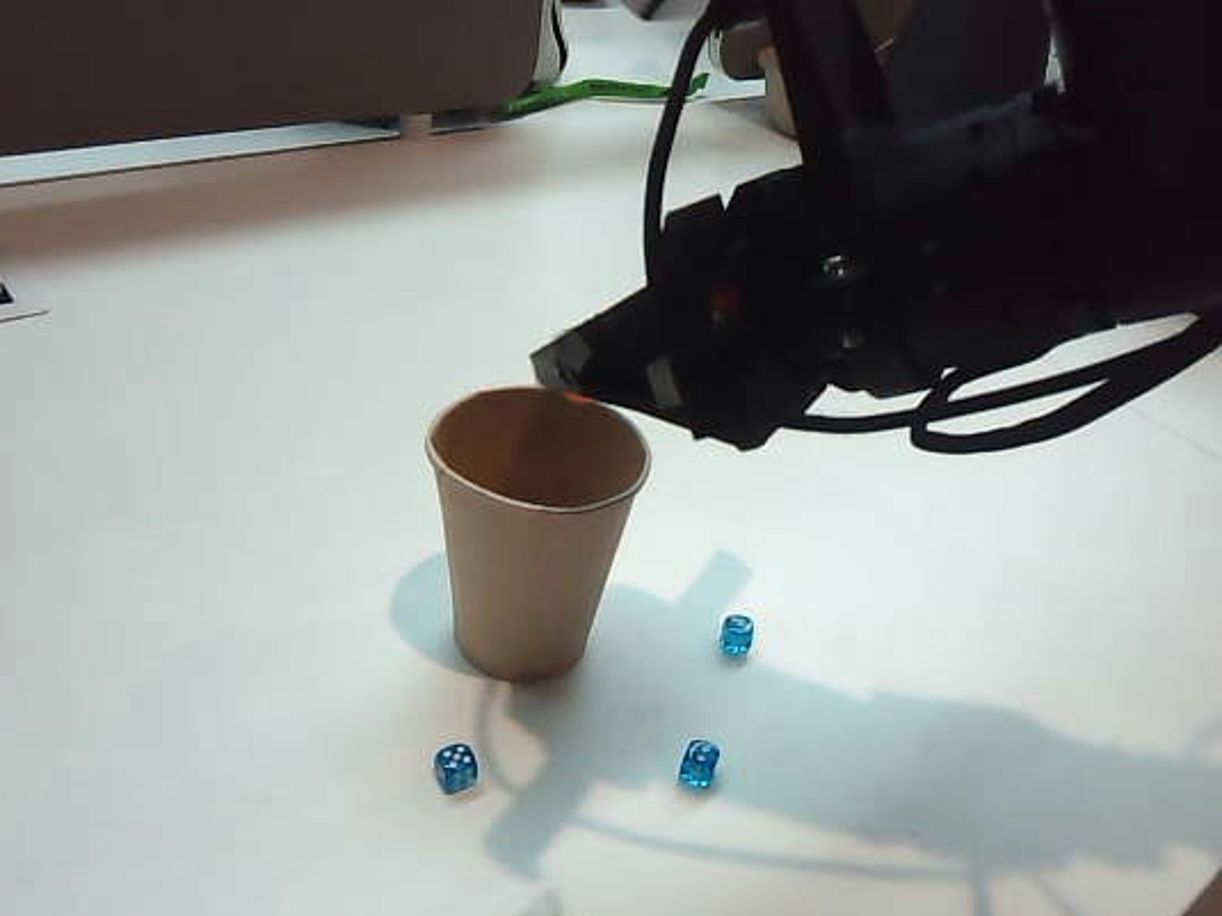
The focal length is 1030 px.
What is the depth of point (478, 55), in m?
0.757
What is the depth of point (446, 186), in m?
0.718
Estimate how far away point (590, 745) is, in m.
0.376
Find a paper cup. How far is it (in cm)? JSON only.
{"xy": [537, 467], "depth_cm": 39.4}
